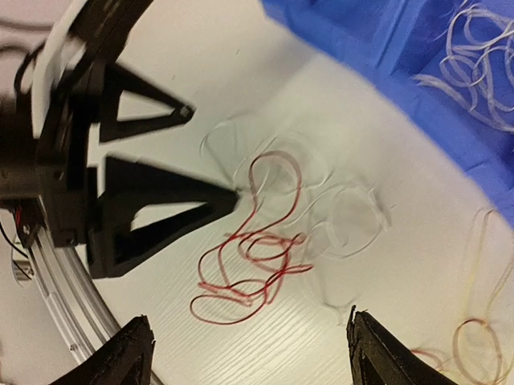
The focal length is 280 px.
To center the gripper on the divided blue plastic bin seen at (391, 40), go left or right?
right
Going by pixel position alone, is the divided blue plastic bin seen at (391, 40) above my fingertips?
yes
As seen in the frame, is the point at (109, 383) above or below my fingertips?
below
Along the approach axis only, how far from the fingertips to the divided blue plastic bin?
5.3 in
